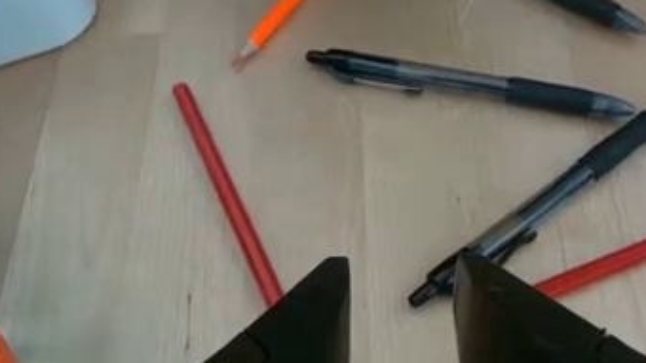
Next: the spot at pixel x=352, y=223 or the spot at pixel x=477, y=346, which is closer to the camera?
The spot at pixel x=477, y=346
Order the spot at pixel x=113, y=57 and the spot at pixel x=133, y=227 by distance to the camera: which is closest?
The spot at pixel x=133, y=227
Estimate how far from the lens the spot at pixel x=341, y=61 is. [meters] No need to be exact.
0.27 m
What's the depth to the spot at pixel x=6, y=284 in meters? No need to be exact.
0.24 m
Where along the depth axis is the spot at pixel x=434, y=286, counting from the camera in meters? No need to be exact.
0.22 m
